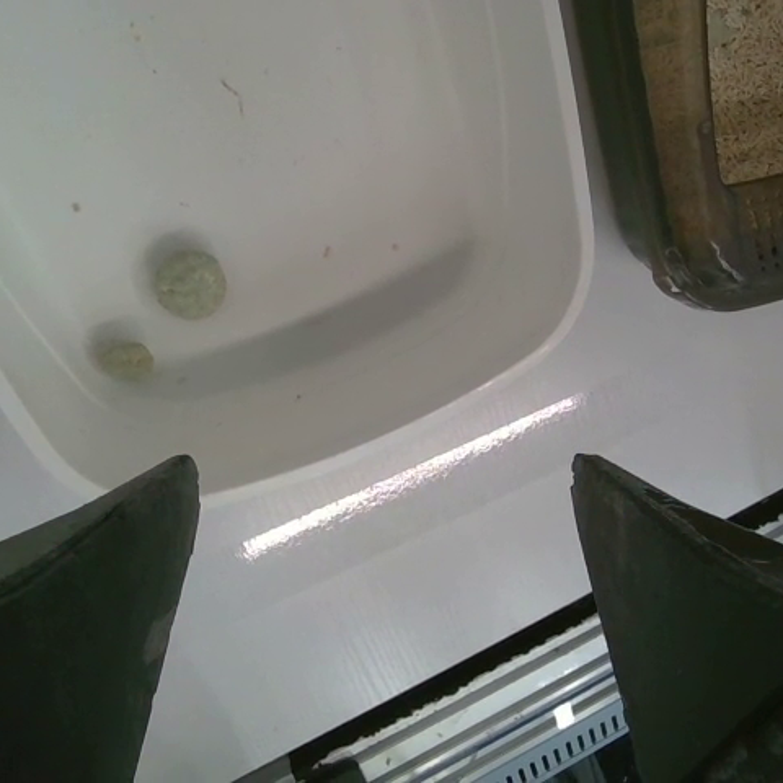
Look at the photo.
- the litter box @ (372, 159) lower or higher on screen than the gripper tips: higher
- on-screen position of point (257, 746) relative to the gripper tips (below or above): below
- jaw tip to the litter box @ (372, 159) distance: 24.0 centimetres
